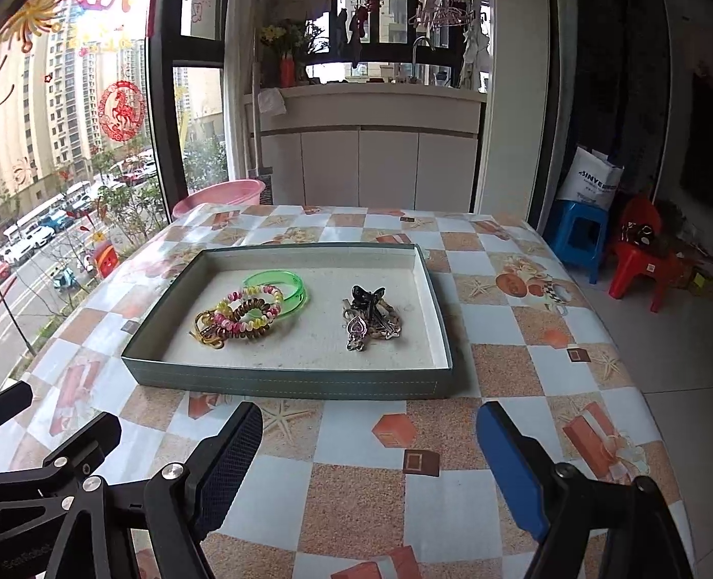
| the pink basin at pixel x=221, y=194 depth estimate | 4.2 ft. |
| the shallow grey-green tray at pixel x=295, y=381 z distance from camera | 0.7 ft. |
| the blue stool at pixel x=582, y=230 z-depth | 4.6 ft. |
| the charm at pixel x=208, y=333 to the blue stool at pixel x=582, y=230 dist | 5.9 ft. |
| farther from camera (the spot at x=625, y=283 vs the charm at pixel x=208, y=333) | The spot at x=625, y=283. |
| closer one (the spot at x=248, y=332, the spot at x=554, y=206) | The spot at x=248, y=332. |
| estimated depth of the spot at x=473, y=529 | 0.5 ft. |
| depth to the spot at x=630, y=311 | 4.0 ft. |
